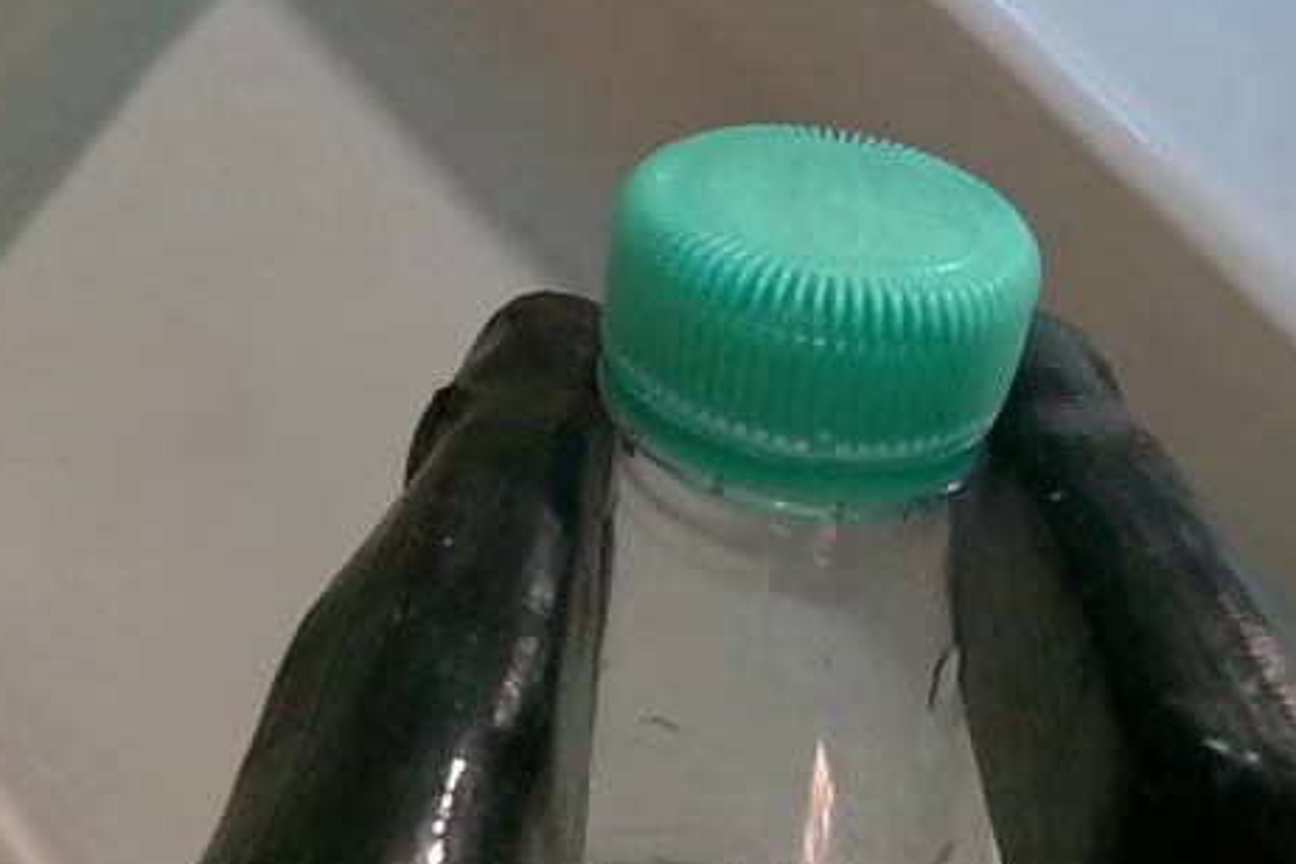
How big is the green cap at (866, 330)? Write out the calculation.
True size ~ 2.9 cm
Edge pixels: (606, 282), (1017, 359)
Size in the image = sqrt((1017 - 606)**2 + (359 - 282)**2) = 418 px
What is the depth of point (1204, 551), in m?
0.065
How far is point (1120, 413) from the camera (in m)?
0.078
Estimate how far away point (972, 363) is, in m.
0.075
